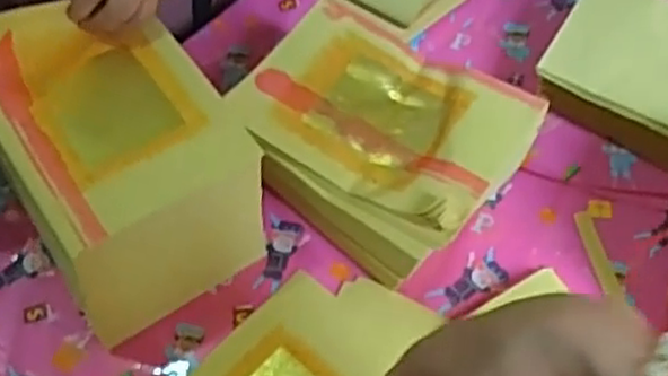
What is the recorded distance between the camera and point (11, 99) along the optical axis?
638 mm

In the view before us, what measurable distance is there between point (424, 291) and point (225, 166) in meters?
0.216

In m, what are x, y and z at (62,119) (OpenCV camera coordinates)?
(-0.208, -0.053, 0.641)

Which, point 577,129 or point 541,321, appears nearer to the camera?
point 541,321

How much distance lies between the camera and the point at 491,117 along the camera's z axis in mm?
680

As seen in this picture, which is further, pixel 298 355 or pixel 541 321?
pixel 298 355

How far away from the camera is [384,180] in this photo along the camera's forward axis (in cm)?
67.2

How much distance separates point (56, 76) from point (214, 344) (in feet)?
0.828

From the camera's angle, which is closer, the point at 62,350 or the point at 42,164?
the point at 42,164

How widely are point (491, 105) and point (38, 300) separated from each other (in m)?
0.416

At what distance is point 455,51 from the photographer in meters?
0.862

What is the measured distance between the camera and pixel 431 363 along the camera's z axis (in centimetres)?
39.2

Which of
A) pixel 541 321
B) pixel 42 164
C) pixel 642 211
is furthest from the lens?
pixel 642 211

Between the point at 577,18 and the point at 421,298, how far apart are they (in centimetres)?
30.0

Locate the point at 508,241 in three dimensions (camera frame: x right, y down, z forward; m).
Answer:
(0.155, 0.047, 0.744)

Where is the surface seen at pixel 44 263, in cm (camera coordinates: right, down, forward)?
(-25.3, 6.6, 73.0)

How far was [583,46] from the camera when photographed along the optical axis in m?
0.773

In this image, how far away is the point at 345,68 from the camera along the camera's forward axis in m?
0.733

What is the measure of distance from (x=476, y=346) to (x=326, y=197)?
0.334 m

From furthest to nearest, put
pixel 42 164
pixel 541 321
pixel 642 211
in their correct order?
1. pixel 642 211
2. pixel 42 164
3. pixel 541 321

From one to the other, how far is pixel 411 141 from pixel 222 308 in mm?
213

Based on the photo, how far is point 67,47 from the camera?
2.197 ft

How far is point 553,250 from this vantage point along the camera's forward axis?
0.740 m
